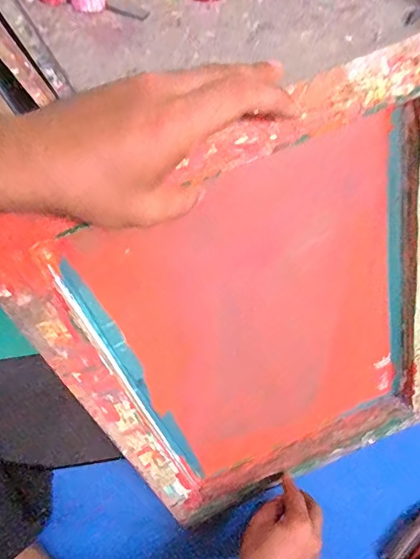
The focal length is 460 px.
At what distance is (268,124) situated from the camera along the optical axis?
326 mm

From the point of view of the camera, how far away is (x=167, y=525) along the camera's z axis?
0.567 metres

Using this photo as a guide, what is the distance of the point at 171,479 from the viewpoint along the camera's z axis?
0.511 m

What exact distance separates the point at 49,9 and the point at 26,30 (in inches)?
29.47

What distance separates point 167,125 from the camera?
275mm

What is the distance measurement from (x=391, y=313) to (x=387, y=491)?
0.279 m

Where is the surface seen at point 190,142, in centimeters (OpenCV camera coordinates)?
(-1.0, -7.8, 28.0)

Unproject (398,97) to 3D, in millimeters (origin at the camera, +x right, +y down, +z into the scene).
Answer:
(136, -129, 336)

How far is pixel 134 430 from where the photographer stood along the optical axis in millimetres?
453

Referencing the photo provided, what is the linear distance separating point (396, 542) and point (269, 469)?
0.622 feet

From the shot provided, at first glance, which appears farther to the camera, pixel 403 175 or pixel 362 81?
pixel 403 175

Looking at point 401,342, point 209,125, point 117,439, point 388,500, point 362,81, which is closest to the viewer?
point 209,125

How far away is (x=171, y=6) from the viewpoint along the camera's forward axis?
1.549 metres

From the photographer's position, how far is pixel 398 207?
424mm

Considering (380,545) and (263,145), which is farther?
(380,545)

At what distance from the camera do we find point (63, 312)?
36.5cm

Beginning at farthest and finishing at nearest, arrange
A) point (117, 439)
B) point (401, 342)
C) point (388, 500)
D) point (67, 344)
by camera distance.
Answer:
point (388, 500) > point (401, 342) > point (117, 439) > point (67, 344)

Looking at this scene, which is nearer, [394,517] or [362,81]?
[362,81]

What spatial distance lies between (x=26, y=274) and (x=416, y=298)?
35.8 cm

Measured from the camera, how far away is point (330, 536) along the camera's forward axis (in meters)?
0.572

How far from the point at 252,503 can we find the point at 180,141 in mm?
467

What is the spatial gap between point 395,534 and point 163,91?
58.2cm

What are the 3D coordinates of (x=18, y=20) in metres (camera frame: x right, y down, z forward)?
(-0.320, -0.434, 0.872)
